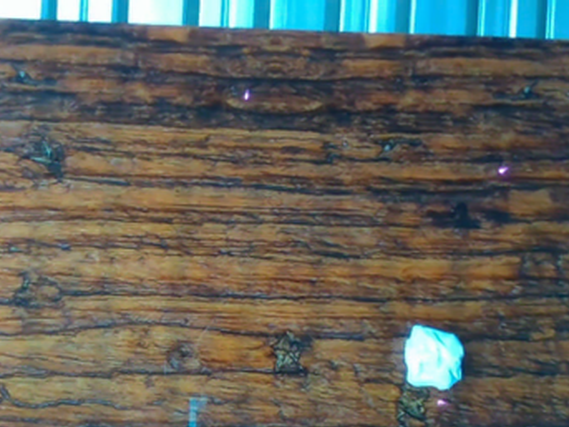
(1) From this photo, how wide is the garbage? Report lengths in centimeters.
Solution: Maybe 3.4 cm.
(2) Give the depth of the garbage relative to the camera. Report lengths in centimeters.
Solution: 42.7 cm or so.
